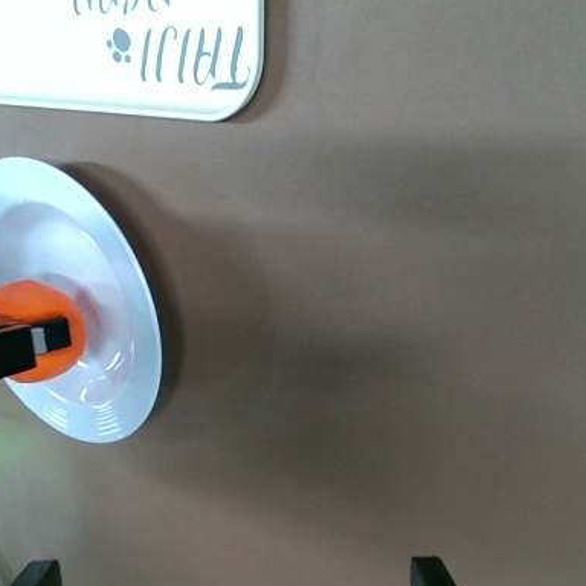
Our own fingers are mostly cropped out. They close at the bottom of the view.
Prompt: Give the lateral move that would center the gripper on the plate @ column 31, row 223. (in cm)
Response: Left by 16.9 centimetres.

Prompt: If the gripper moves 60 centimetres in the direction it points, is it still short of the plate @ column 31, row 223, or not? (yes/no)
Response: No.

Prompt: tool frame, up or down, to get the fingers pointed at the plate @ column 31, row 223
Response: Up.

